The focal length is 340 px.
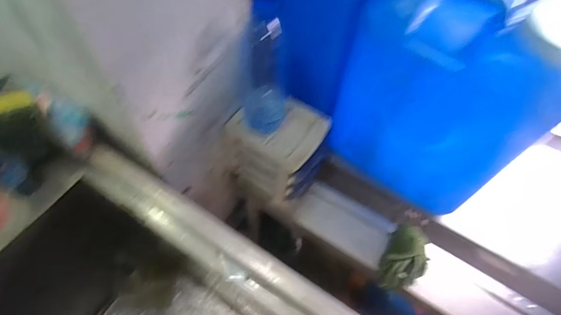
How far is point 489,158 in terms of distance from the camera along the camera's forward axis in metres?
0.564

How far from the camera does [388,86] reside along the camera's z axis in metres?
0.574

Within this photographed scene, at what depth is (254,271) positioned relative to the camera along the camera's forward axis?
417 millimetres

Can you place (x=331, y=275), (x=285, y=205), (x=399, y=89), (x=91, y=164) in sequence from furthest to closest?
(x=331, y=275) > (x=285, y=205) > (x=399, y=89) > (x=91, y=164)

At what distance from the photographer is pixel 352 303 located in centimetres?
131.5

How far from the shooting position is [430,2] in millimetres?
493

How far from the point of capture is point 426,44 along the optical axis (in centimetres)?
49.8

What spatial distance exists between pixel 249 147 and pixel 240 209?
0.422m

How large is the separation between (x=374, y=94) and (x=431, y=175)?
0.193m

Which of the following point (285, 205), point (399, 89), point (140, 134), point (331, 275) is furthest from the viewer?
point (331, 275)

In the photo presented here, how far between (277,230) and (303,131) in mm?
509

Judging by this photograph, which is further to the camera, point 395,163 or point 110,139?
point 395,163

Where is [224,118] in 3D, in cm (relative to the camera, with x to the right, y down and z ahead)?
(-10.6, -7.4, 63.7)

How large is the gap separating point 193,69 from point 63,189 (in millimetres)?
267

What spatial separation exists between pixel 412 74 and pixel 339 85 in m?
0.176

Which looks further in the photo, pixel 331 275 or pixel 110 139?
pixel 331 275

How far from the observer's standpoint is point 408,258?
25.51 inches

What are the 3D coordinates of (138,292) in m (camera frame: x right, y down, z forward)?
(-0.334, 0.318, 0.789)

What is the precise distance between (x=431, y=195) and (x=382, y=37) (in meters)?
0.338

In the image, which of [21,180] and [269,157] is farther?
[269,157]

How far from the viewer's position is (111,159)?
494mm

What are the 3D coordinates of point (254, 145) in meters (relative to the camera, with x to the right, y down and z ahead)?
(-0.049, -0.023, 0.641)

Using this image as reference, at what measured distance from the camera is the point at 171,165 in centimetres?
56.1
